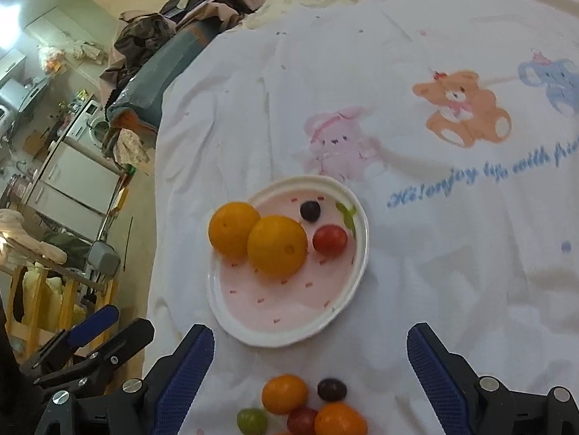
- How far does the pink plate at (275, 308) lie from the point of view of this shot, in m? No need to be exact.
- 0.30 m.
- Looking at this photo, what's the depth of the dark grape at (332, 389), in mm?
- 222 mm.
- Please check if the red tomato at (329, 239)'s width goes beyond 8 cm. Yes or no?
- No.
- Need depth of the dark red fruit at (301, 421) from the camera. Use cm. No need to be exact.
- 21 cm.
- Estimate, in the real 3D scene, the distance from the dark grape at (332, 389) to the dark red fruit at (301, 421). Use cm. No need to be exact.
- 4 cm.
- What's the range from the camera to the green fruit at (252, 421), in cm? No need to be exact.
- 23 cm.
